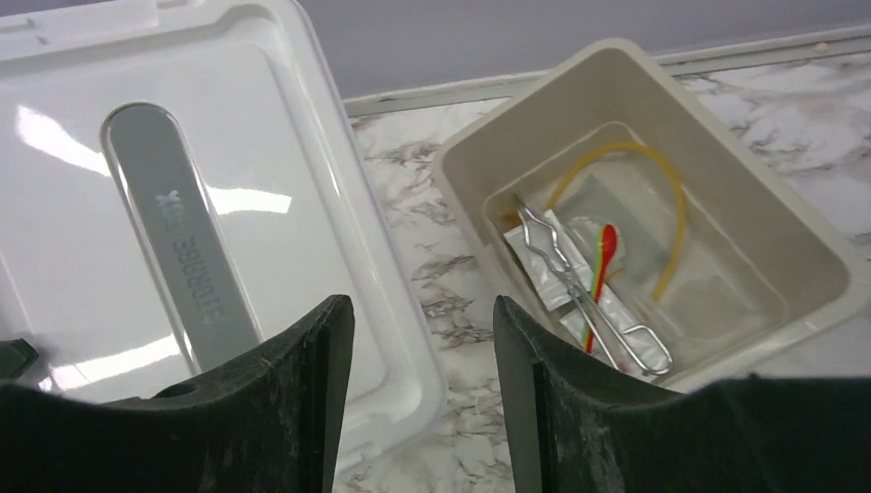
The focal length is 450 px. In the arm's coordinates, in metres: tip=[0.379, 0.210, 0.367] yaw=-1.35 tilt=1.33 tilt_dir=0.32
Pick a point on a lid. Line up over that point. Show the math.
Lid: at (186, 195)
Where the gripper would land: (577, 405)
Gap right in the picture ≈ -0.139 m
Gap up in the picture ≈ 0.078 m
Picture right, in the arm's axes = (cos(yaw), sin(yaw)) = (cos(-1.35), sin(-1.35)) = (0.219, -0.976)
Picture up, in the arm's axes = (-sin(yaw), cos(yaw)) = (0.976, 0.219)
Move = gap right * picture right + gap up * picture up = -0.139 * (0.219, -0.976) + 0.078 * (0.976, 0.219) = (0.046, 0.153) m
Goal = tip + move = (0.379, 0.210) + (0.046, 0.153) = (0.425, 0.363) m
Length of the move = sqrt(0.046^2 + 0.153^2) = 0.160 m
Lined up already (within 0.02 m)? 0.160 >= 0.02, so no
